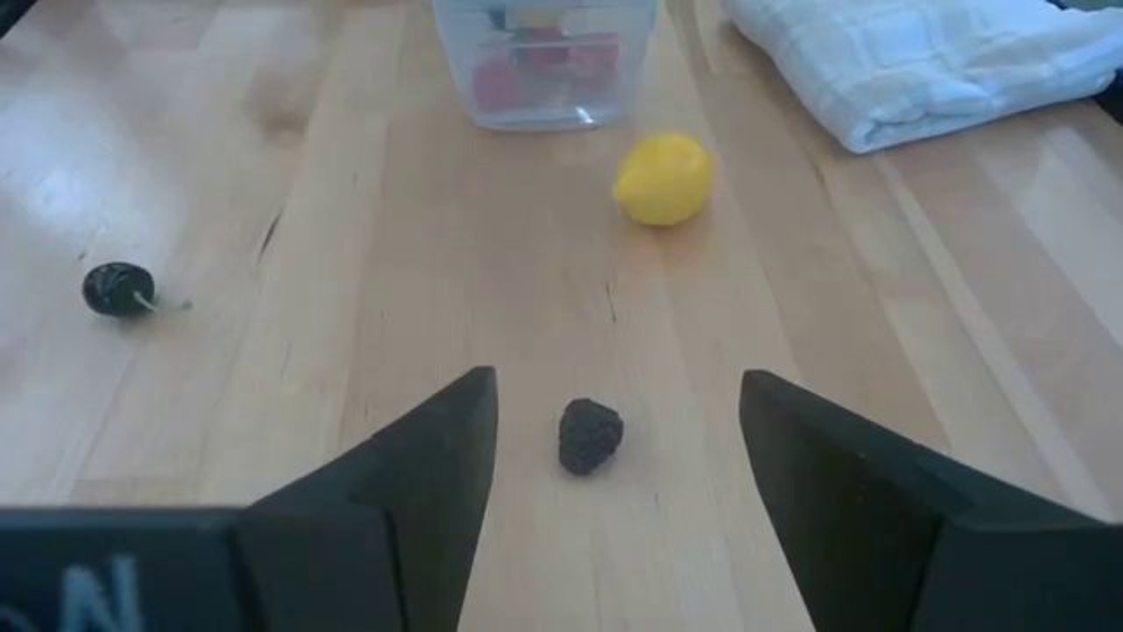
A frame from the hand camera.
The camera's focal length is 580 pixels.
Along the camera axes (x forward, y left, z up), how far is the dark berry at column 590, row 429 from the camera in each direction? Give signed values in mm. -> (209, -10, -41)
